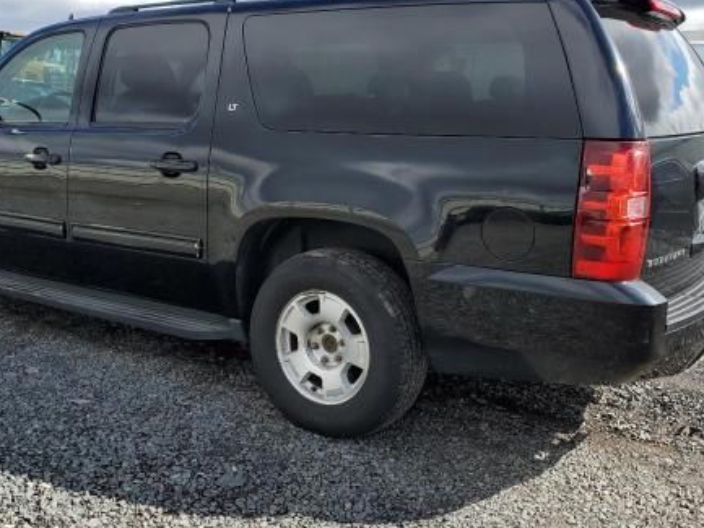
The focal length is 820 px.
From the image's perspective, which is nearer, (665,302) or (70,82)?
(665,302)

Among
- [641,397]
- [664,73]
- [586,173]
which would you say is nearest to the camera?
[586,173]

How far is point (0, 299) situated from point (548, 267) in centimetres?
395

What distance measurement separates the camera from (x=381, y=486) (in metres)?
3.14

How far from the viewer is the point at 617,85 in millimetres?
2897

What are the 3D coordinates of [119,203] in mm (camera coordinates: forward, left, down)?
(4030, 1167, -301)

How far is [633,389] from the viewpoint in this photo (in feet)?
14.0

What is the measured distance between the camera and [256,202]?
11.7ft

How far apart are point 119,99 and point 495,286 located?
7.39ft

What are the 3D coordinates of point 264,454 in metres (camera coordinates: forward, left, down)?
(3.36, 0.36, 0.77)

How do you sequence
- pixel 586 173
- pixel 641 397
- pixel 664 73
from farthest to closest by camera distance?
1. pixel 641 397
2. pixel 664 73
3. pixel 586 173

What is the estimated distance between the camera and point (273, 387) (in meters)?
3.60

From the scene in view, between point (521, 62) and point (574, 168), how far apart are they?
18.6 inches

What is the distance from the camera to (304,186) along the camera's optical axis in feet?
11.2

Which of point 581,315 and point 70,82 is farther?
point 70,82

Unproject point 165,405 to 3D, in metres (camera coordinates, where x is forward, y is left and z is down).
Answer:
(3.80, 0.87, 0.66)

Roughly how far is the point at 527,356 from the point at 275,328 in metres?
1.09

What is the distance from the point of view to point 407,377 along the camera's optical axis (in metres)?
3.28

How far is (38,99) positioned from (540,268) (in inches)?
121

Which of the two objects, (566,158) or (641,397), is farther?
(641,397)

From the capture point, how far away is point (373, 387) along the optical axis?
10.9ft

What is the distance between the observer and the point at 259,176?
3.55m

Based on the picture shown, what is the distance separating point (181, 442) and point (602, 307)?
1766 mm
